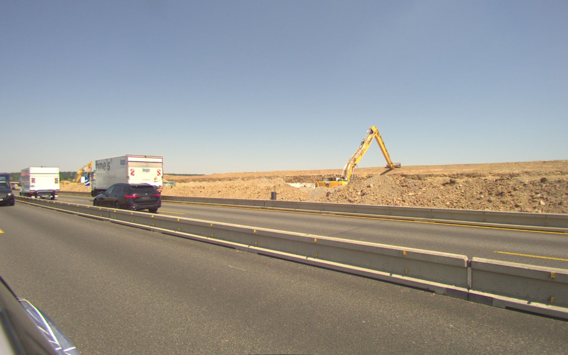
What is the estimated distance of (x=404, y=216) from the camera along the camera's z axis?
10996 millimetres

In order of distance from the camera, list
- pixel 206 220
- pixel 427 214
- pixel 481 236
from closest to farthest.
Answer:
pixel 481 236, pixel 427 214, pixel 206 220

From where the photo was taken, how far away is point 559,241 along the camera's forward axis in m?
6.94

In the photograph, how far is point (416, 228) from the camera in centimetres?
893

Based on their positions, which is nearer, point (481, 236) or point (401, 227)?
point (481, 236)

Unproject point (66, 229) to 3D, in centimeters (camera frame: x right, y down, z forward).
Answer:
(-713, 171, 987)

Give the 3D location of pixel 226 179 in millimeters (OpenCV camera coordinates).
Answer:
(-11509, 545, 63513)

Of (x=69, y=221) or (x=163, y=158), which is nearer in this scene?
(x=69, y=221)

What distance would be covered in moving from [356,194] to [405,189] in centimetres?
285

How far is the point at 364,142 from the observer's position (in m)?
33.7

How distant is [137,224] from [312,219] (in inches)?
247

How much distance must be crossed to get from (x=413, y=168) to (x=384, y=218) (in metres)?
31.3

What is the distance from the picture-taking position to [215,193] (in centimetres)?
2843

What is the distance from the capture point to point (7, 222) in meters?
12.1

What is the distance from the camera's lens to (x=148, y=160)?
20.1m

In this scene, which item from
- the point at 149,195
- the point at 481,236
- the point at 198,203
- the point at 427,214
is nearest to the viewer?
the point at 481,236

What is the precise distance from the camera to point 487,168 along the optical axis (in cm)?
3350

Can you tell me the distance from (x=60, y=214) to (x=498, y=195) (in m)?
21.5

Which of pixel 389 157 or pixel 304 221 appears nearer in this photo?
pixel 304 221

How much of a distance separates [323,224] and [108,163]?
19.0 m

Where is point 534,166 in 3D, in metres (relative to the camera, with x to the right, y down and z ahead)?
(26.67, -1.01, 30.86)

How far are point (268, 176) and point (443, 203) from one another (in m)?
42.7

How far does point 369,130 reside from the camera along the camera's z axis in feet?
116
